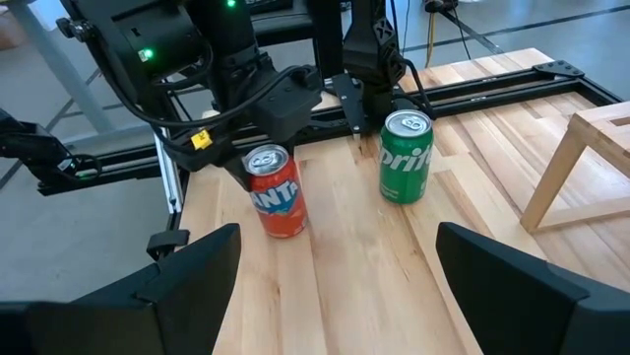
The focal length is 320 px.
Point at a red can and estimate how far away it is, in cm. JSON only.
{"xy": [277, 193], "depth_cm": 37.8}
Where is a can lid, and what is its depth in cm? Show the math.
Pixel: (408, 122)
Endpoints: (385, 123), (431, 123)
Apparent span = 431 - 385 = 46 px
Real span ~ 5.5 cm
Depth = focal length * real span / apparent span = 320 * 5.5 / 46 = 38.3 cm
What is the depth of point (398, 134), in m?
0.379
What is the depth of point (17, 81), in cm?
325.8
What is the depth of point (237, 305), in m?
0.386
